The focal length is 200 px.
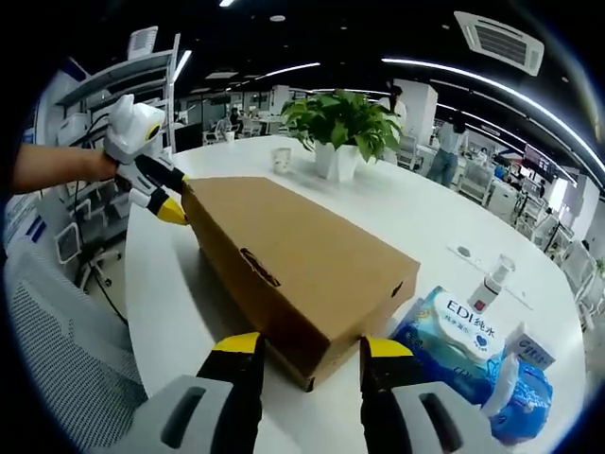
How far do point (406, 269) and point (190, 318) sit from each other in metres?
0.25

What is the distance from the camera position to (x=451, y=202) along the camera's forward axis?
2.110 feet

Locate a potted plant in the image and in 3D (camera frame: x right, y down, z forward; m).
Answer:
[343,133], at (0.079, -0.280, 0.454)

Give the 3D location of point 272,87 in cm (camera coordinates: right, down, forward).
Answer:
(-132.2, -514.1, 503.1)

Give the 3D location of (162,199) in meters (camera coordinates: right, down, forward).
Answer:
(-0.191, -0.056, 0.196)

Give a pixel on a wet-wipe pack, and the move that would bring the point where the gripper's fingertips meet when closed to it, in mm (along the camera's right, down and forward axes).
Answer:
[454, 346], offset (125, 44, 10)

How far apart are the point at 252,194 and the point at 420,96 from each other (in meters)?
5.84

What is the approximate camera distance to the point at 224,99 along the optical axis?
482.0 cm

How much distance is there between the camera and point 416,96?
144.50 inches

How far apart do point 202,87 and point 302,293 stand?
746.5cm

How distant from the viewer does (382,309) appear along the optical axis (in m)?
0.12

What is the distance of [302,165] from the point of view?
75.4 cm

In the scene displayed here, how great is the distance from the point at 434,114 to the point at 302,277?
6.45 meters

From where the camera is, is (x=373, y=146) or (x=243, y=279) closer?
(x=243, y=279)

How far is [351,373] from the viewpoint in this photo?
17.7 cm

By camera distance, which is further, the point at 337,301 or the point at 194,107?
the point at 194,107

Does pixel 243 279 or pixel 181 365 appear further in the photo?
pixel 181 365

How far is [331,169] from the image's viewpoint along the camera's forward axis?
0.61 metres

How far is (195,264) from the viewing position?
0.28 m
